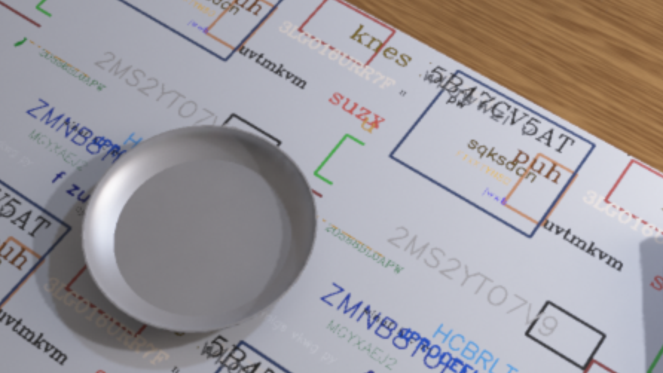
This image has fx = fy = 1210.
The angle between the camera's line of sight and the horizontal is 59°.
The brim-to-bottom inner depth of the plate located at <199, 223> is 0.02 m.
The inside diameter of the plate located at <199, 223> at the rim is 0.17 m.
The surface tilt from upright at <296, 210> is 60°.
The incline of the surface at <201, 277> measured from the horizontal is 0°.
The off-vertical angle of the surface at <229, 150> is 58°.
